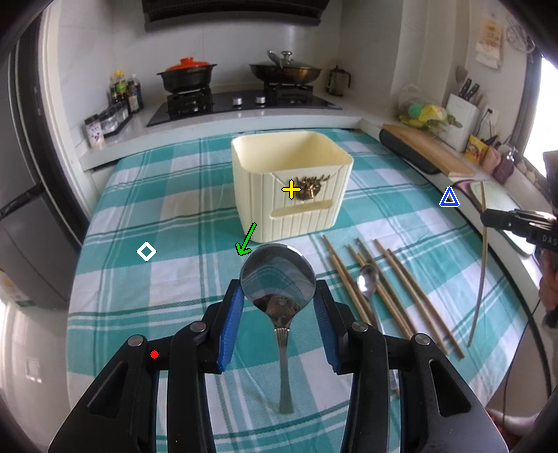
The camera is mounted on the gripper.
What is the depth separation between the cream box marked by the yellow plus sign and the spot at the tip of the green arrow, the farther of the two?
About 44 millimetres.
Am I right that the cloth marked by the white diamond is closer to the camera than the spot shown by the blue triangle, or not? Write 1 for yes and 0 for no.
1
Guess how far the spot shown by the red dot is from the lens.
About 62 millimetres.
